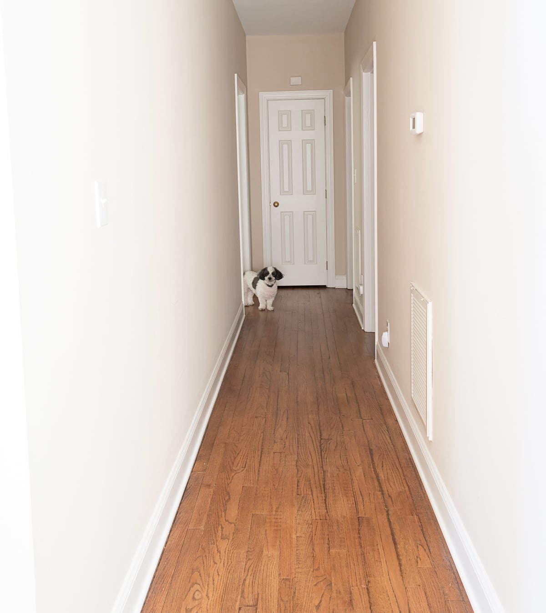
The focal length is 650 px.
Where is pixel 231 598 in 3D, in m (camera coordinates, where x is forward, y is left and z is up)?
(2.03, 0.13, -0.91)

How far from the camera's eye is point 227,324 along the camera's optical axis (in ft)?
15.9

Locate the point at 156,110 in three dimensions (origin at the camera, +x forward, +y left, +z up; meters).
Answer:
(2.49, 0.44, 0.75)

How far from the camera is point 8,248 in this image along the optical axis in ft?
3.98

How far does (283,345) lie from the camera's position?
5.06 m

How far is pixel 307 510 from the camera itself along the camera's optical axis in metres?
2.55

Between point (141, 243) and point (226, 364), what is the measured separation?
2383mm

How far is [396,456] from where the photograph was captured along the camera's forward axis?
302 centimetres

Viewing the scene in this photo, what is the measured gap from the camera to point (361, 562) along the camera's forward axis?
2193mm

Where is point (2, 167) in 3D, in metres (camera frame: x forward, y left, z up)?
(1.20, 0.50, 0.26)

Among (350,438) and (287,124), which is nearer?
(350,438)

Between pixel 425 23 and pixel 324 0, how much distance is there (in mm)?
3166

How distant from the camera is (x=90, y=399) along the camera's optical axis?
5.34 feet

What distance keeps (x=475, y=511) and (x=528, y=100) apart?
48.2 inches

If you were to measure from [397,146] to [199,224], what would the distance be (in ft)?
3.76

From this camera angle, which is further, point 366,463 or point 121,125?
point 366,463

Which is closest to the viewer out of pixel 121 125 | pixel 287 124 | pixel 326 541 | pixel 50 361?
pixel 50 361

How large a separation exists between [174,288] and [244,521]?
99 centimetres

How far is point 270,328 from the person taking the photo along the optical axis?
5656mm

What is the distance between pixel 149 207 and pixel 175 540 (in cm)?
121

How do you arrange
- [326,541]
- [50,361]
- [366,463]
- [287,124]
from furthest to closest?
[287,124]
[366,463]
[326,541]
[50,361]

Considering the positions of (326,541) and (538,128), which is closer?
(538,128)

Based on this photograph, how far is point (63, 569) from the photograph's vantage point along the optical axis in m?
1.43
